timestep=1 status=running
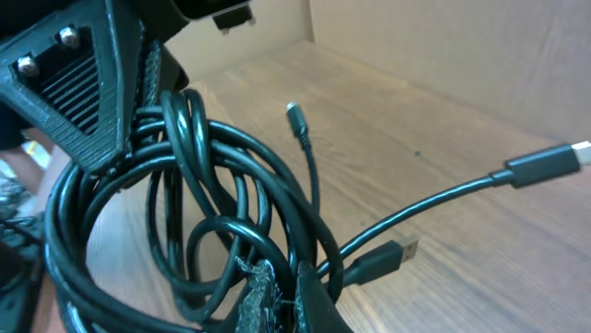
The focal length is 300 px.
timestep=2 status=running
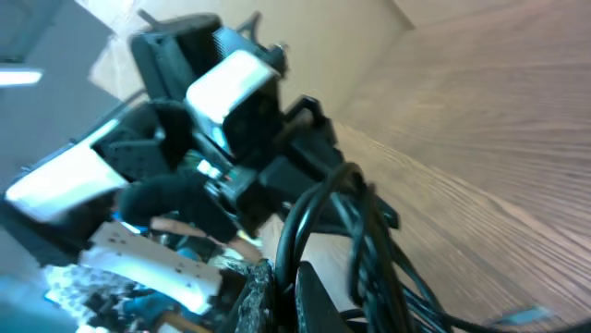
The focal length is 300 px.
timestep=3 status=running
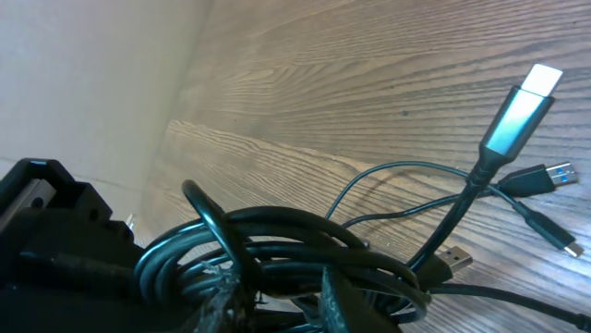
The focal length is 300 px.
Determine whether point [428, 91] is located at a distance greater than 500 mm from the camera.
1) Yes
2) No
2

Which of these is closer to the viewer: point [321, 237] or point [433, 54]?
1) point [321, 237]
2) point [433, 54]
1

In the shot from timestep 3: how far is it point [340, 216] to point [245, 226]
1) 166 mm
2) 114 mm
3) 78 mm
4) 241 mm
4

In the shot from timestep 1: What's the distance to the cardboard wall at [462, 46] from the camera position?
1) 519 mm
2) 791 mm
1

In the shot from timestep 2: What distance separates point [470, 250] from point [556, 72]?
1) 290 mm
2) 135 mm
1

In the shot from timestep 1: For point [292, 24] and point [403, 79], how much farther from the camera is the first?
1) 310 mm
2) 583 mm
1

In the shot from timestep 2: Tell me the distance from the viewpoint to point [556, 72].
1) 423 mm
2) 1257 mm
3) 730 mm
1

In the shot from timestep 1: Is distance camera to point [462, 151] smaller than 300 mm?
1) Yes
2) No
2

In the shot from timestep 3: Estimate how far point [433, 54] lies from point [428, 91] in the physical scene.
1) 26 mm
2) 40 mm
2

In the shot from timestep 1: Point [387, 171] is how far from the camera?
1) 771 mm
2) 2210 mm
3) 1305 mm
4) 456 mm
4

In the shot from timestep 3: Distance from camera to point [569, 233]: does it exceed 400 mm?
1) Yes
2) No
2

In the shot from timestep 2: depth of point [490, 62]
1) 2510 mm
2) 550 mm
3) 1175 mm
2

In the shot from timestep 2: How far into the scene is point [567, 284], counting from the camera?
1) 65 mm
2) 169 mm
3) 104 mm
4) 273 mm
4

